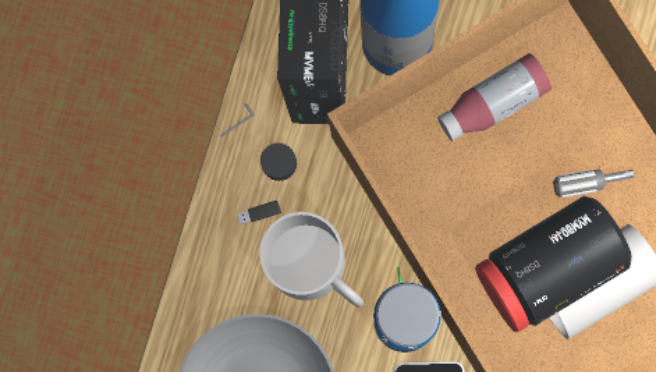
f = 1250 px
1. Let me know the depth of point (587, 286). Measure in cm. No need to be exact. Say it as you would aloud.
one hundred eighteen centimetres
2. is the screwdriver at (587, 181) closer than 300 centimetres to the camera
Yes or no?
yes
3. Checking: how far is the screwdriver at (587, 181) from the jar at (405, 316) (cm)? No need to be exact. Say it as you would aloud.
twenty-seven centimetres
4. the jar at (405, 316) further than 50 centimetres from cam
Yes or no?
yes
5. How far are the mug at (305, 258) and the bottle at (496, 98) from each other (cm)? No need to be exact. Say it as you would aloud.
twenty-six centimetres
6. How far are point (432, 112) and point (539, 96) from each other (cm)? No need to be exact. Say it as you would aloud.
eleven centimetres
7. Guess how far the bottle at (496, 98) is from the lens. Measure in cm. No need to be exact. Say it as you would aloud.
one hundred twenty-nine centimetres
